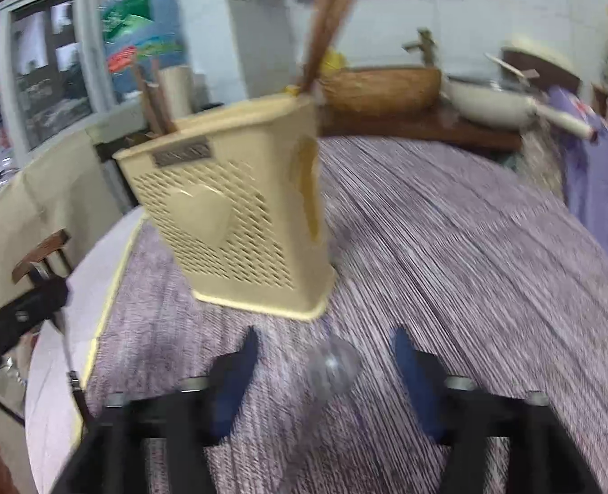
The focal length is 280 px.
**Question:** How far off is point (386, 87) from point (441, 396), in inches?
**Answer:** 27.9

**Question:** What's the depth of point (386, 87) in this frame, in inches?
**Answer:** 23.2

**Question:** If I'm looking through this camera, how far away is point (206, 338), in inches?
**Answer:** 8.4

